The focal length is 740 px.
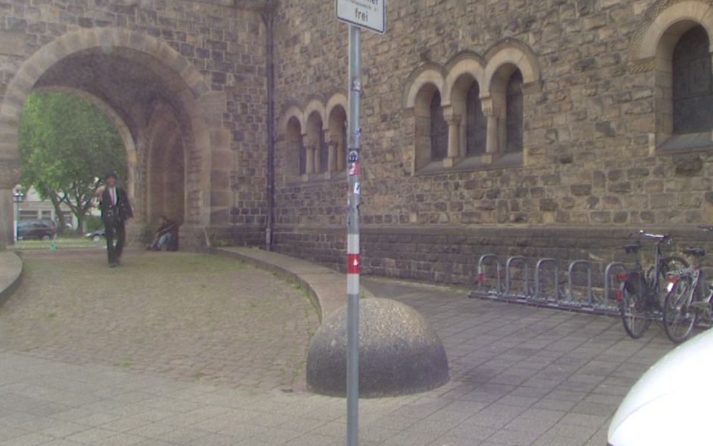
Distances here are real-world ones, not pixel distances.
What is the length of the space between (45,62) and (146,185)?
692cm

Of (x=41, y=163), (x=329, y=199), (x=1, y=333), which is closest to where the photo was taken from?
(x=1, y=333)

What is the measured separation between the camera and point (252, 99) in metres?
19.1

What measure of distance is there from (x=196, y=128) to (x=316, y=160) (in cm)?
343

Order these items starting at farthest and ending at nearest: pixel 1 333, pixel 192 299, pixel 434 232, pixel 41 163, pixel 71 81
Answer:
pixel 41 163
pixel 71 81
pixel 434 232
pixel 192 299
pixel 1 333

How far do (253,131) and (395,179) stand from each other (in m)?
5.61

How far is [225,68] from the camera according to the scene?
61.2 feet

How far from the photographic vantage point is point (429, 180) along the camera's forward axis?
14.0 metres

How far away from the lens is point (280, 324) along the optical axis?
953 centimetres

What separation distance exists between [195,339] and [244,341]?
657 mm

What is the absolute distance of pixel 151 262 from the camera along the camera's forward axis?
16271 millimetres

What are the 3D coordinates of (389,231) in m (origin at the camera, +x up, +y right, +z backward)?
(-0.15, 0.67, -14.91)

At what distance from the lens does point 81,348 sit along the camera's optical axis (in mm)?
8513

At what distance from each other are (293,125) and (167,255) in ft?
14.5

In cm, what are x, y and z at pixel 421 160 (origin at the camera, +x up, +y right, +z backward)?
(119, 128, -1453)

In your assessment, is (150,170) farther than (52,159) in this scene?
No

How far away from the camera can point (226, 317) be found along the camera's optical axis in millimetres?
10084

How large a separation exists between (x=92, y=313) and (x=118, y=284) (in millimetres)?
2623

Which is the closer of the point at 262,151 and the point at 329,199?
the point at 329,199

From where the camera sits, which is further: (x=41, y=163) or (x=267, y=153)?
(x=41, y=163)

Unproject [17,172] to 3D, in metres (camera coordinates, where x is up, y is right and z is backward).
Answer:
(1.05, -7.33, -16.03)

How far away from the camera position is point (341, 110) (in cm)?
1707

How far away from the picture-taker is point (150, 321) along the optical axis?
32.2 ft
